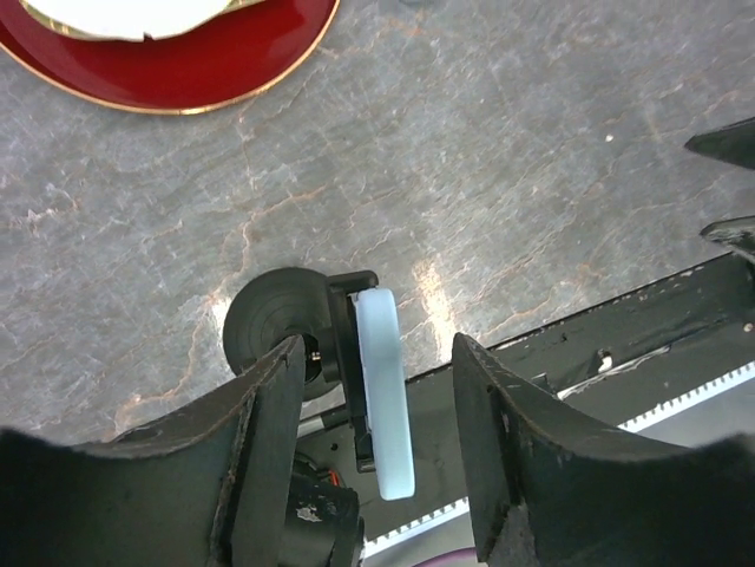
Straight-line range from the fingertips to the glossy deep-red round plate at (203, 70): 33.8 cm.
